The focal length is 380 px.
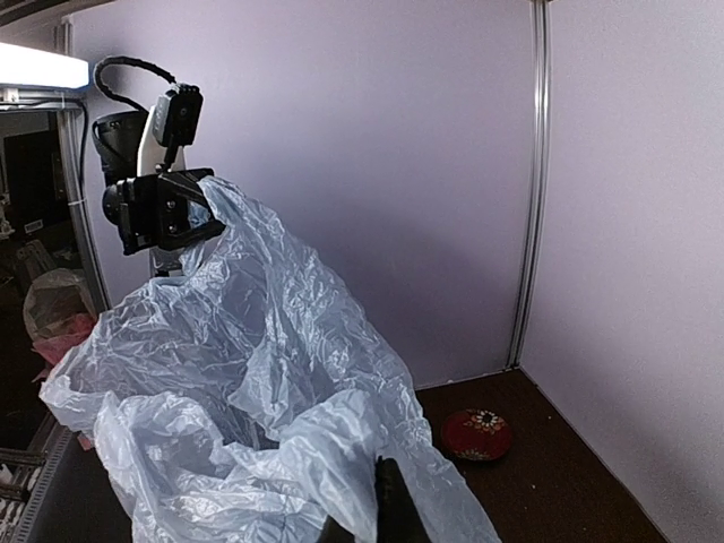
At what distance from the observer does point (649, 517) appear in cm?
48.3

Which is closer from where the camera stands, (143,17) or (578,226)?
(143,17)

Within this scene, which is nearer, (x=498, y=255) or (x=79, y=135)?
(x=79, y=135)

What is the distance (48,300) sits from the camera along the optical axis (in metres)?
0.755

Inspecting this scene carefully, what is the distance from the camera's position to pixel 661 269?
519mm

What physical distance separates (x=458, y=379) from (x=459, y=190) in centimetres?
51.3

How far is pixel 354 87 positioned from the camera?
26.70 inches

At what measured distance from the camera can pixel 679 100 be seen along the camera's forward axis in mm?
422

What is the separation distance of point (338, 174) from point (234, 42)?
0.332 m

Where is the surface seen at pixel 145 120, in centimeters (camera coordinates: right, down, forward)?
(-22.7, -15.1, 32.6)

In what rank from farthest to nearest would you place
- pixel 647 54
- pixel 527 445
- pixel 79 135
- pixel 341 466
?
pixel 527 445
pixel 79 135
pixel 647 54
pixel 341 466

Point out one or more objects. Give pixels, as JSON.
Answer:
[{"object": "bag", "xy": [261, 373]}]

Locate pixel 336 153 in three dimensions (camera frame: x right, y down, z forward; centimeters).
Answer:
(-6.1, -22.4, 71.9)

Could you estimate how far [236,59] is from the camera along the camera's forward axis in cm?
60.7

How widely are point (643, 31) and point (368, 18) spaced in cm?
50.9

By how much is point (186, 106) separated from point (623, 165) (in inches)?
27.23

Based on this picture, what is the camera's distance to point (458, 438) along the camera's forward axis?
74.4cm

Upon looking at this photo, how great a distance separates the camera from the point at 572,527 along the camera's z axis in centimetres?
50.9
